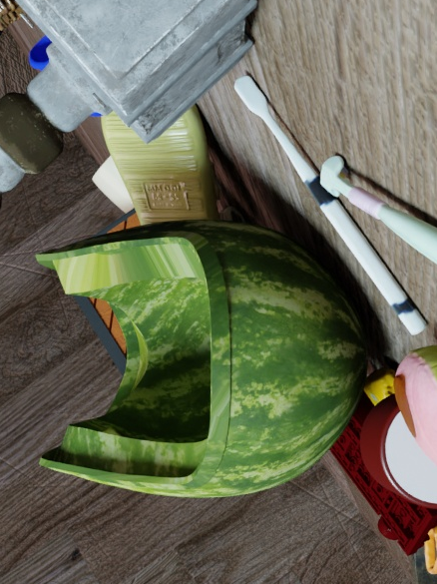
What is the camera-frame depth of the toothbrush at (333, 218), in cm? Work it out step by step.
Edges: (239, 77), (421, 332)
Real span across the line of sight ≈ 18.8 cm
Span in pixels = √((421 - 239)² + (332 - 77)²) = 313 px
Focal length ≈ 920 px
Distance from the camera = focal length × real span / span in pixels = 920 × 18.8 / 313 = 55.3 cm
